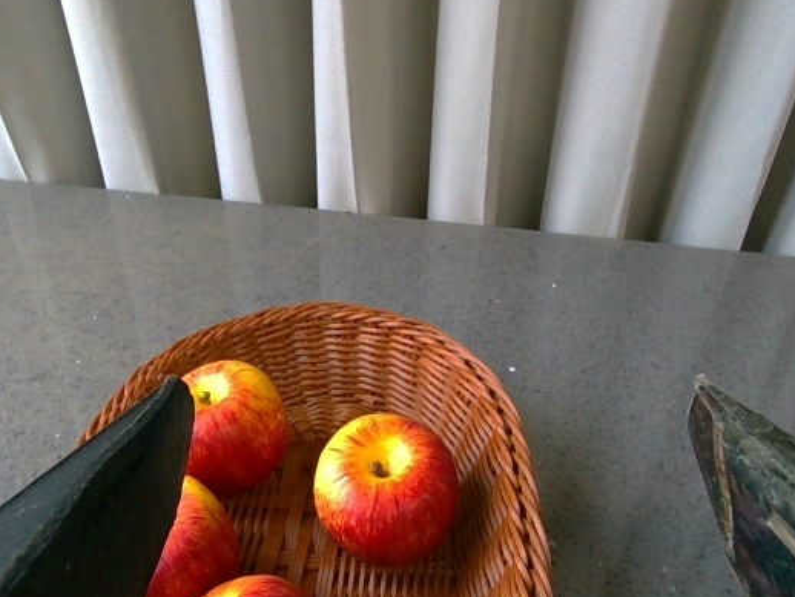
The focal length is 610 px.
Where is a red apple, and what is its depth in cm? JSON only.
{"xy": [385, 484], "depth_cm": 28.4}
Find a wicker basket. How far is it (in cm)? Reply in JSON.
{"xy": [341, 361], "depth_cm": 42.0}
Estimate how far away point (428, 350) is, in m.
0.39
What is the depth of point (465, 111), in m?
0.61
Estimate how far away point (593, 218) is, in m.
0.66
